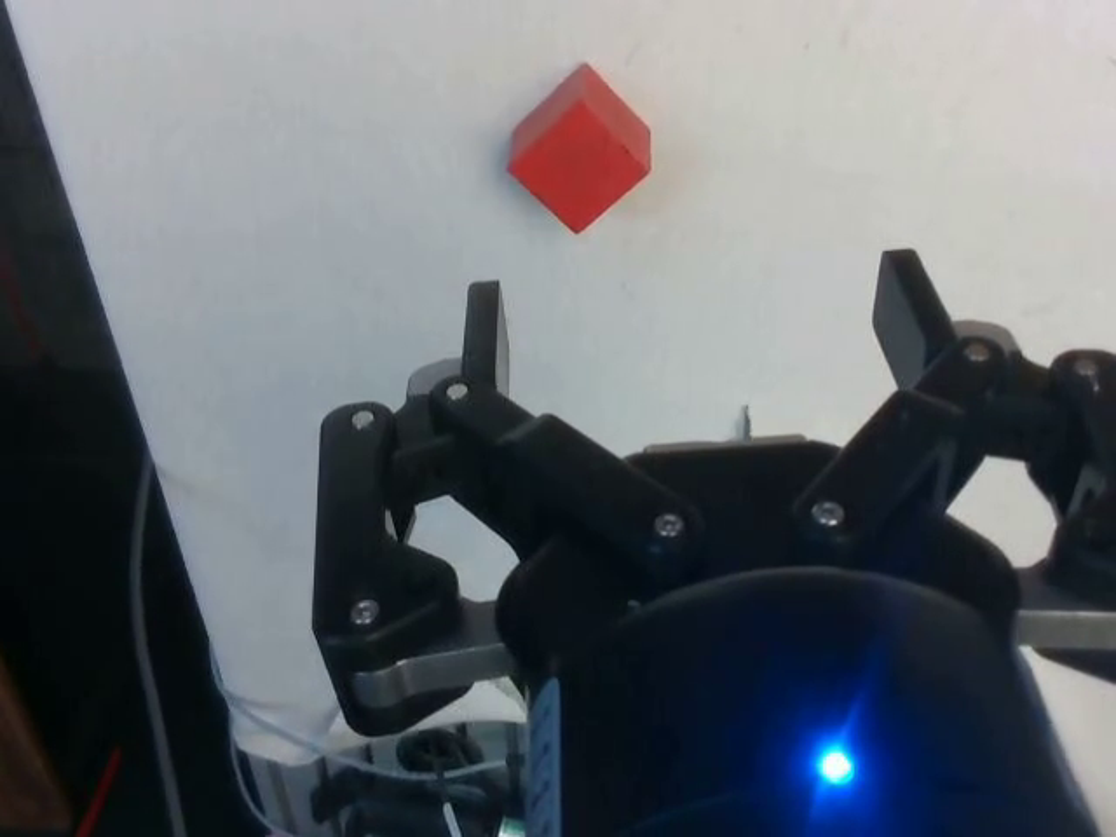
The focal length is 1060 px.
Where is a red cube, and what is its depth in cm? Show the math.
Position in the image: (583, 143)
Edges: (536, 194), (626, 107)
Size in the image = √((626 − 536)² + (194 − 107)²) = 125 px
Actual size ≈ 6.3 cm
Depth = focal length × actual size ÷ size in the image = 1060 × 6.3 ÷ 125 = 53.4 cm
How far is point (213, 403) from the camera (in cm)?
66.3
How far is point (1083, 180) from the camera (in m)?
0.54
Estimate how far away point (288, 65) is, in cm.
52.9
